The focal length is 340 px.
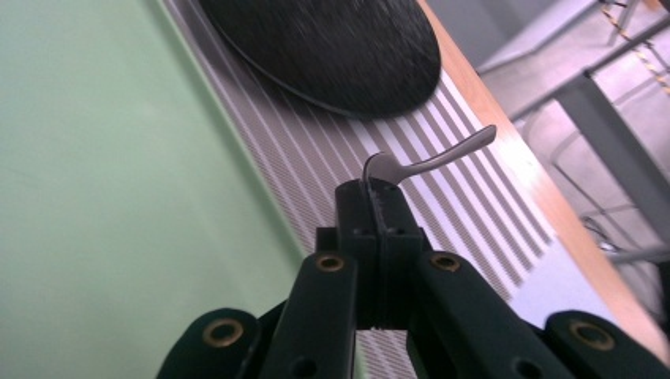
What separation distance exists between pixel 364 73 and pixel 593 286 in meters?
0.29

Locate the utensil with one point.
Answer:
[443,153]

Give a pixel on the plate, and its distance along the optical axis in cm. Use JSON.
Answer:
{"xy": [332, 48], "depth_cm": 25.8}

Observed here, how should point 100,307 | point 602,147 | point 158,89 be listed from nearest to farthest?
1. point 100,307
2. point 158,89
3. point 602,147

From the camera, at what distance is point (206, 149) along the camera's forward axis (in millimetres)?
185

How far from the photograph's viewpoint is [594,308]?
0.30 meters

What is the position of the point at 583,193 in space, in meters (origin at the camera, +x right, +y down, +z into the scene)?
(1.192, 0.021, 1.629)

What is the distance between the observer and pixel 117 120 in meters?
0.17

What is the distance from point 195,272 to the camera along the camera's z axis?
0.16 meters

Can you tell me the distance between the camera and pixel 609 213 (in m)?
1.67

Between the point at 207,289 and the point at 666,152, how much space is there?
9.670 feet

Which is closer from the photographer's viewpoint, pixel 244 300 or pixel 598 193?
pixel 244 300

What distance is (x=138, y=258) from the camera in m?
0.15

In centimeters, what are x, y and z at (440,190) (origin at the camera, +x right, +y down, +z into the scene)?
(8.1, 0.1, 26.2)

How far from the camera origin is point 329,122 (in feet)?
0.78

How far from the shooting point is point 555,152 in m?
1.67

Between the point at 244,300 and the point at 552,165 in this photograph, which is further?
the point at 552,165

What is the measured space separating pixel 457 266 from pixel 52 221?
0.16 m

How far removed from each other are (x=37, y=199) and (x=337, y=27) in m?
0.23
